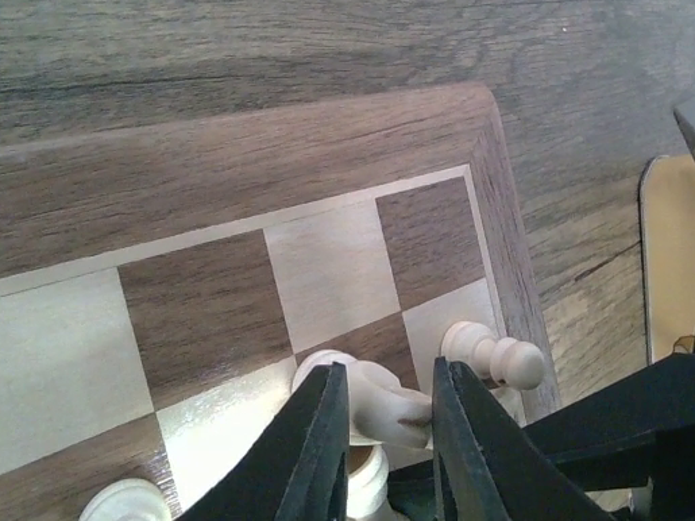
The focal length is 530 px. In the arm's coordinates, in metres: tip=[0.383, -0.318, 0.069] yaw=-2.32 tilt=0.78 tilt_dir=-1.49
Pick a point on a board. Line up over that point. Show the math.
Board: at (143, 355)
Going straight down, the gripper lands at: (356, 381)
Gap right in the image ≈ -0.037 m
Gap up in the image ≈ 0.006 m
Image right, in the arm's axes = (cos(yaw), sin(yaw)) = (cos(-2.32), sin(-2.32)) = (-0.681, -0.732)
Image up, in the arm's axes = (-sin(yaw), cos(yaw)) = (0.732, -0.681)
Move = gap right × image right + gap up × image up = -0.037 × (-0.681, -0.732) + 0.006 × (0.732, -0.681) = (0.030, 0.023) m
Goal = tip + move = (0.383, -0.318) + (0.030, 0.023) = (0.413, -0.295) m
Distance to move = √(0.030² + 0.023²) = 0.038 m
Lined up to begin with (within 0.02 m)? 0.038 ≥ 0.02, so no
